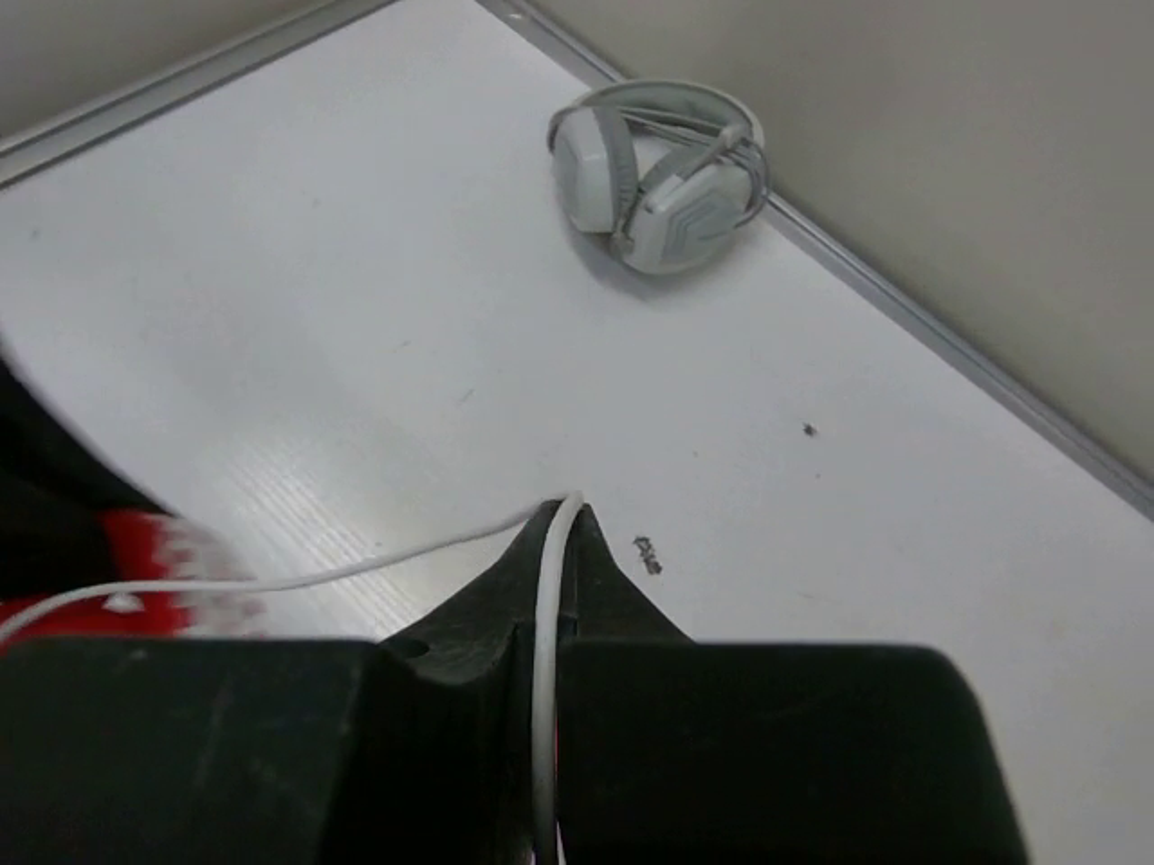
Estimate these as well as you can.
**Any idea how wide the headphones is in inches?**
6.6 in

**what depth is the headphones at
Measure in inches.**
20.5 in

